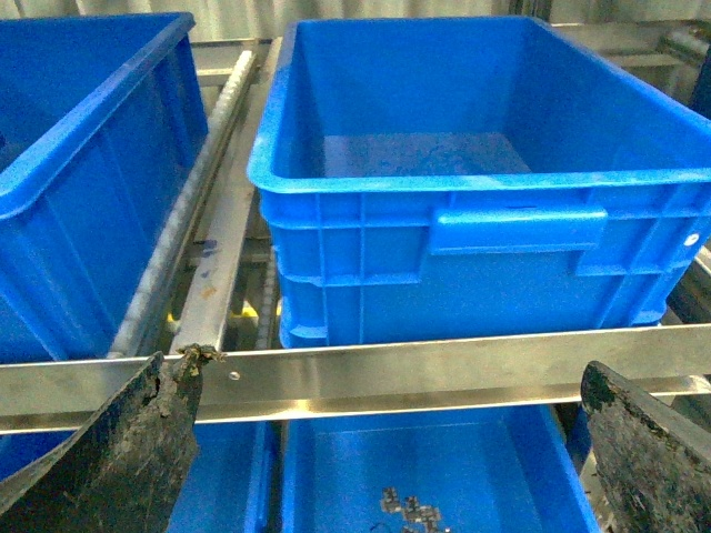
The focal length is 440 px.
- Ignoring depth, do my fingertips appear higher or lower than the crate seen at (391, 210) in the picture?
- lower
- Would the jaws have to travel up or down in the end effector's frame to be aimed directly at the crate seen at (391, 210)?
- down
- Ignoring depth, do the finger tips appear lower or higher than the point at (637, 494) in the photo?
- higher
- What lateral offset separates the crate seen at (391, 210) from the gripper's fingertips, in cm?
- right by 1.4 cm
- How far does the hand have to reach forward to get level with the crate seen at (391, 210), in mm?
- 181 mm
